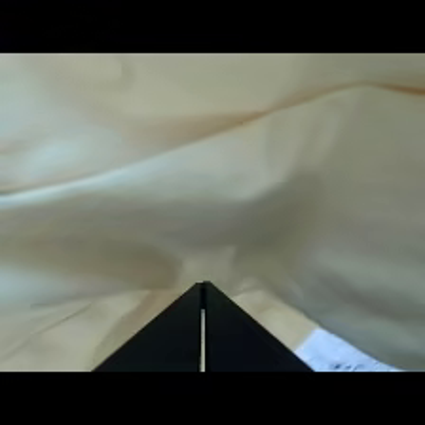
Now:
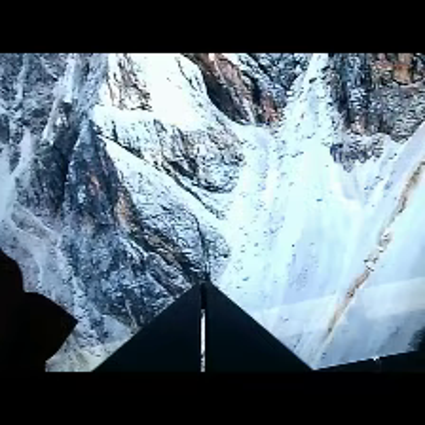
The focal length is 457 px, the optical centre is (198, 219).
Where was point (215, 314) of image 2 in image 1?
on the gripper
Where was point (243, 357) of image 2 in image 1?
on the gripper
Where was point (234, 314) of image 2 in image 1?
on the gripper
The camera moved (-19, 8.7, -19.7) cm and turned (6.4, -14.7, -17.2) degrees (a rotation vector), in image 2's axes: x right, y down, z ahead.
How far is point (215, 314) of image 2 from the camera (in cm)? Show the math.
Match in image 1: it moves with the camera, so can't triangulate
Depth by eye ≈ 13.2 cm
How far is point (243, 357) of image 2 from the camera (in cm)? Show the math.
Match in image 1: it moves with the camera, so can't triangulate
Depth by eye ≈ 10.4 cm
